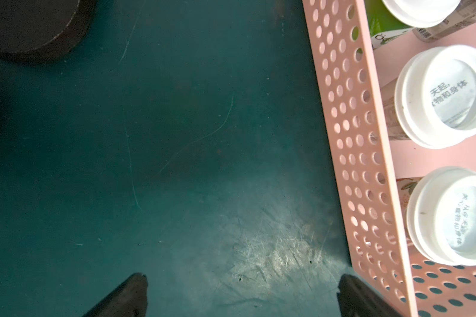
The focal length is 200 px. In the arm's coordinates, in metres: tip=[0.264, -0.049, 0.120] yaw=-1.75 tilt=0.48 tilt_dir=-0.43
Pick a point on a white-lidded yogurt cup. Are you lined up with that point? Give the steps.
White-lidded yogurt cup: at (458, 209)
Going straight down, the gripper lands at: (230, 226)
Error right in the image ~ 0.168 m
Error up in the image ~ 0.023 m
Image right, in the arm's axes = (cos(yaw), sin(yaw)) = (cos(-1.75), sin(-1.75)) = (-0.178, -0.984)
Image up, in the arm's axes = (-sin(yaw), cos(yaw)) = (0.984, -0.178)
Move = error right * image right + error up * image up = 0.168 * (-0.178, -0.984) + 0.023 * (0.984, -0.178) = (-0.007, -0.169) m
New position = tip + move = (0.264, -0.049) + (-0.007, -0.169) = (0.257, -0.218) m
Length of the move = sqrt((-0.007)**2 + (-0.169)**2) = 0.169 m
Lined up (within 0.02 m)? 0.169 >= 0.02, so no
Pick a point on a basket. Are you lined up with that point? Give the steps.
Basket: at (450, 304)
Going straight down, the gripper lands at: (230, 226)
Error right in the image ~ 0.171 m
Error up in the image ~ -0.048 m
Image right, in the arm's axes = (cos(yaw), sin(yaw)) = (cos(-1.75), sin(-1.75)) = (-0.178, -0.984)
Image up, in the arm's axes = (-sin(yaw), cos(yaw)) = (0.984, -0.178)
Move = error right * image right + error up * image up = 0.171 * (-0.178, -0.984) + (-0.048) * (0.984, -0.178) = (-0.078, -0.160) m
New position = tip + move = (0.264, -0.049) + (-0.078, -0.160) = (0.186, -0.209) m
Length of the move = sqrt((-0.078)**2 + (-0.160)**2) = 0.178 m
Lined up (within 0.02 m)? 0.178 >= 0.02, so no
